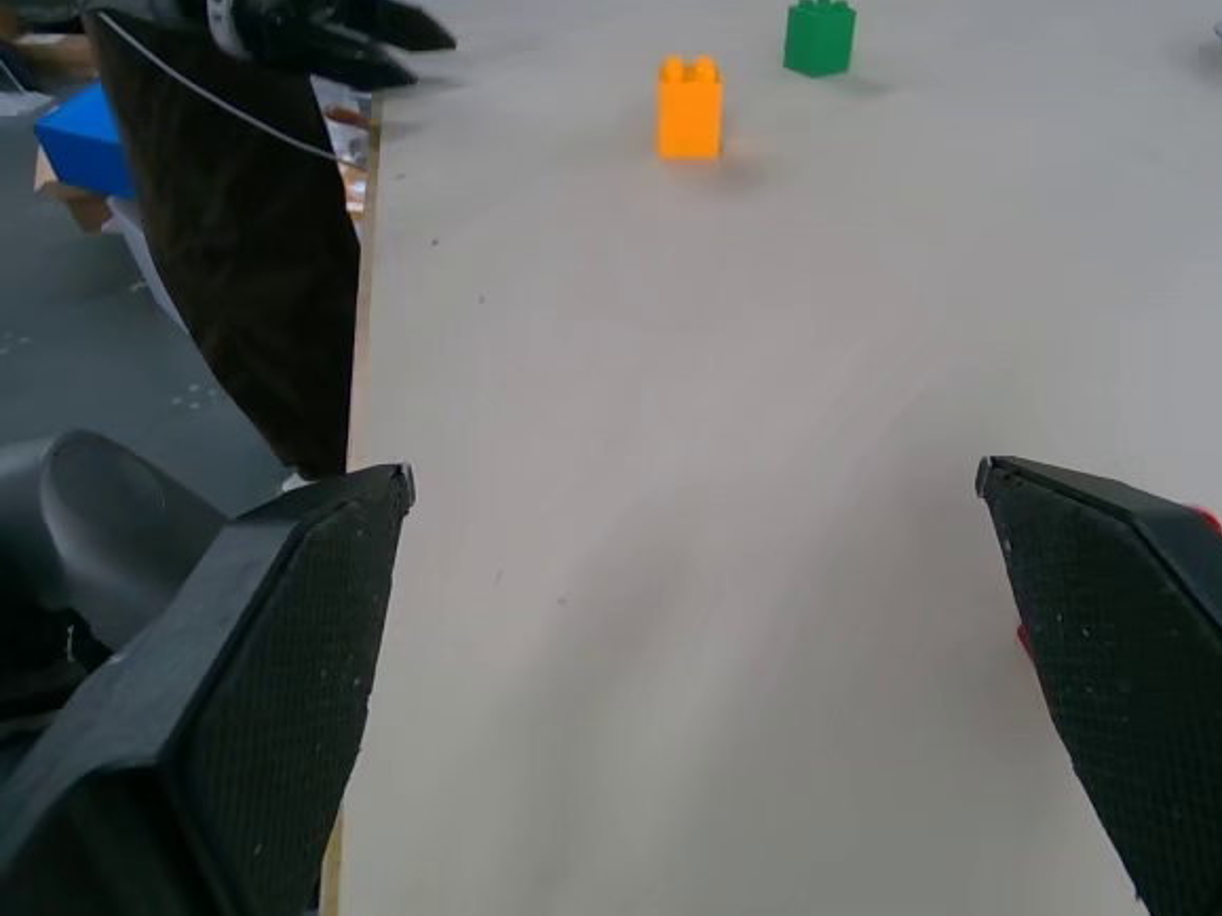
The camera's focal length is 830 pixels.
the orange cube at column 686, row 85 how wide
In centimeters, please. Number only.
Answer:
3.0
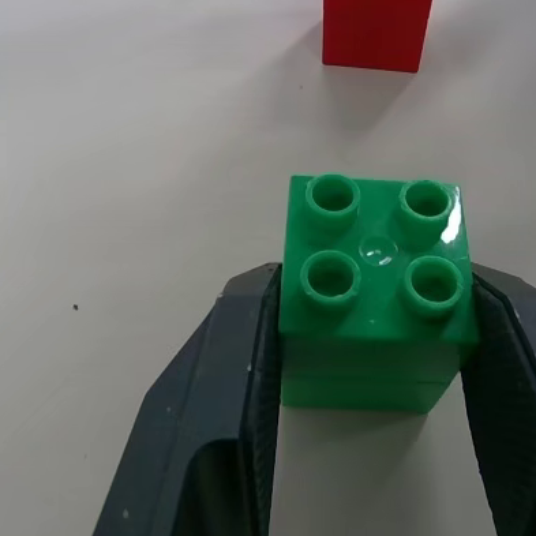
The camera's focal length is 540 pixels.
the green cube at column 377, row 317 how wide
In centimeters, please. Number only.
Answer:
3.0
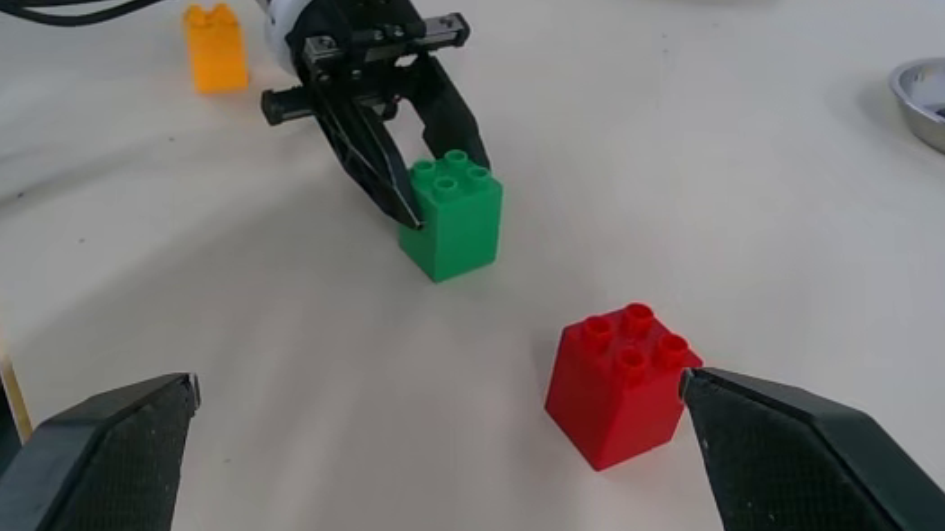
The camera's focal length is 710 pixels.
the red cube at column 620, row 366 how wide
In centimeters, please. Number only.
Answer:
4.8
